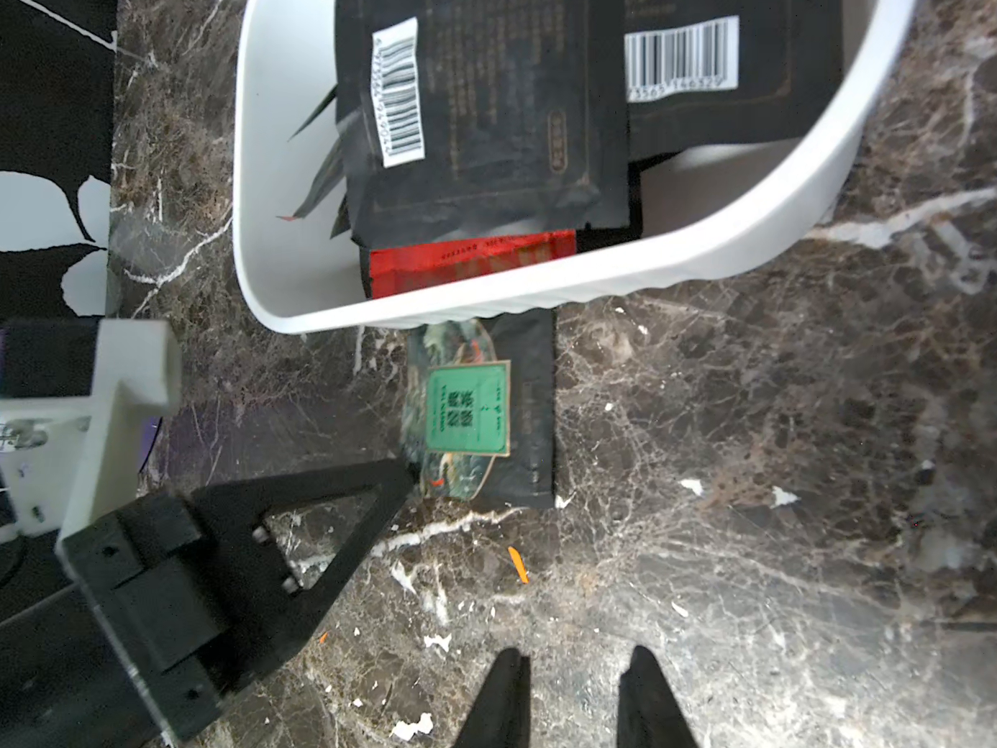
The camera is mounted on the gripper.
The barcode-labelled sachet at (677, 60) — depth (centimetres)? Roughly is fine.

12

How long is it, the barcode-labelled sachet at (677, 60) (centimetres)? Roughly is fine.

3

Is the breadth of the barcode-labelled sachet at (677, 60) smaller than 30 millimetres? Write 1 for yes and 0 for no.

1

